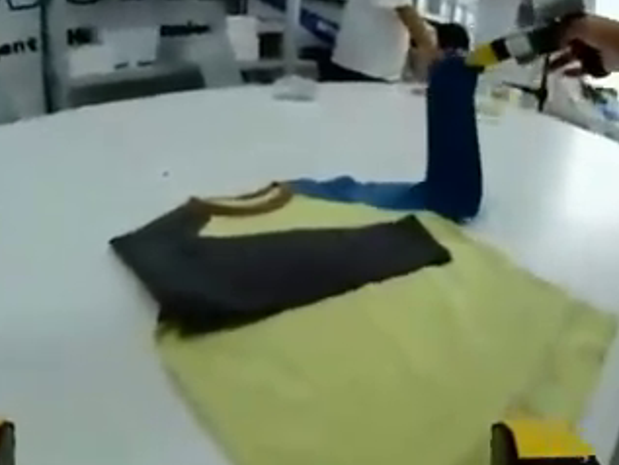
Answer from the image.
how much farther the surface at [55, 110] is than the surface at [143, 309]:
1.851m
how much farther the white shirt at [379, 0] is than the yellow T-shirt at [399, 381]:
1.301m
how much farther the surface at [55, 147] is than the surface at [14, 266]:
0.316m
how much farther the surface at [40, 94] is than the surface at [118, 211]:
1.643m
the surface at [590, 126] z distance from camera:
2.660m
